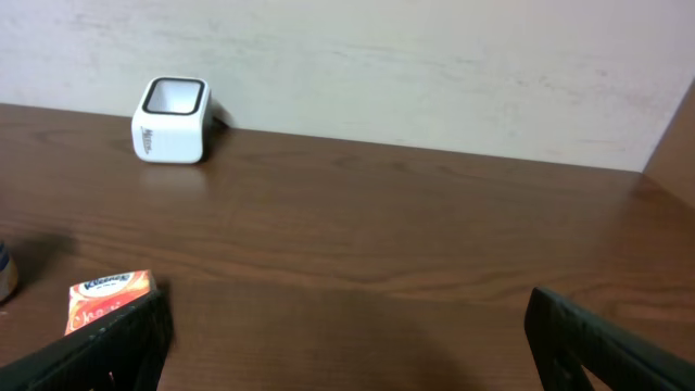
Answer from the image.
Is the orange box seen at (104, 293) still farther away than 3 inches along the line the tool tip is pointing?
yes

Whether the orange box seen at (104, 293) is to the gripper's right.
no

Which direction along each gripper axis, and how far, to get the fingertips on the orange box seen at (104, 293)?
left 6.8 inches, down 3.8 inches and forward 4.9 inches

